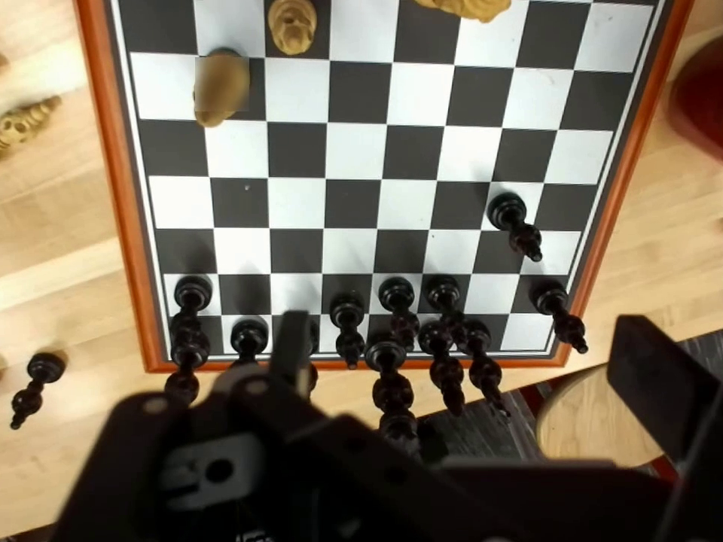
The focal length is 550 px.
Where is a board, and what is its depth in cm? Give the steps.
Location: (296, 204)
Endpoints: (113, 185), (625, 185)
Size in the image = 625 - 113 = 512 px
True size ≈ 36.3 cm
Distance from the camera = focal length × true size / size in the image = 550 × 36.3 / 512 = 39.0 cm
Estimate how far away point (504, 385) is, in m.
0.529
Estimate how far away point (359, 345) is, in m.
0.406
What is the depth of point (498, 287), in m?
0.445
